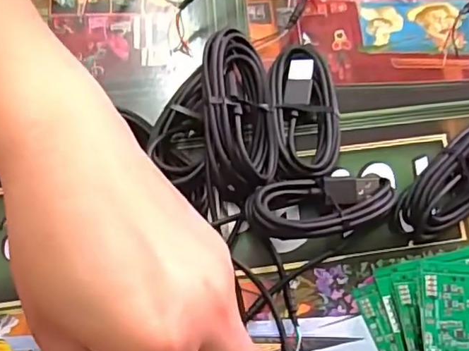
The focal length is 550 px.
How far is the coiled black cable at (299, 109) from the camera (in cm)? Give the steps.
Edges: (296, 46), (312, 178)
True size ≈ 6.8 cm
Size in pixels = √((312 − 296)² + (178 − 46)²) = 133 px
Distance = focal length × true size / size in pixels = 550 × 6.8 / 133 = 28.1 cm
